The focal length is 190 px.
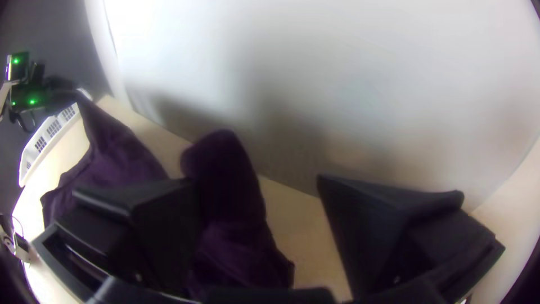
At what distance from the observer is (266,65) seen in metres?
0.426

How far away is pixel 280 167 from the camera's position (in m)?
0.667

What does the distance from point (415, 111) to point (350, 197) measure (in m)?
0.367

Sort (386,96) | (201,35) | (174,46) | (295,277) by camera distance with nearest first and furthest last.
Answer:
(295,277)
(386,96)
(201,35)
(174,46)

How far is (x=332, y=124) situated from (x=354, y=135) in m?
0.061

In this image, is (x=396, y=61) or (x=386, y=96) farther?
(x=386, y=96)

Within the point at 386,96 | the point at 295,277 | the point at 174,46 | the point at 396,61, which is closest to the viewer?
the point at 295,277

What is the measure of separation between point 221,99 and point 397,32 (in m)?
0.505

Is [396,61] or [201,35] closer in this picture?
[396,61]

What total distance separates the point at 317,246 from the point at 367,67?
0.328 metres

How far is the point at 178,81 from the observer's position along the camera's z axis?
2.100 ft

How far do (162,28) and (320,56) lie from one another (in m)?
0.509

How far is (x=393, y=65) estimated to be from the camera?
289 mm

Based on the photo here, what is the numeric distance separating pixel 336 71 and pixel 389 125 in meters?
0.171

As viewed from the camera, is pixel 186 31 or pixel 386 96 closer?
pixel 386 96

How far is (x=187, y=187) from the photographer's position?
0.255 feet

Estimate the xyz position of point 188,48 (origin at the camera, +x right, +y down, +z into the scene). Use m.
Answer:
(-0.246, -0.240, 0.504)

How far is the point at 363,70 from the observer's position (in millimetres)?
327

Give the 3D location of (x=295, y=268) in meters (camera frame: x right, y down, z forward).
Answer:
(0.037, 0.209, 0.234)

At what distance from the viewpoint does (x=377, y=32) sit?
267mm

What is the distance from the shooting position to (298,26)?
331mm

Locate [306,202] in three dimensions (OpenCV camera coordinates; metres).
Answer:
(0.062, 0.129, 0.318)

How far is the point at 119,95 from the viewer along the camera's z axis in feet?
3.813
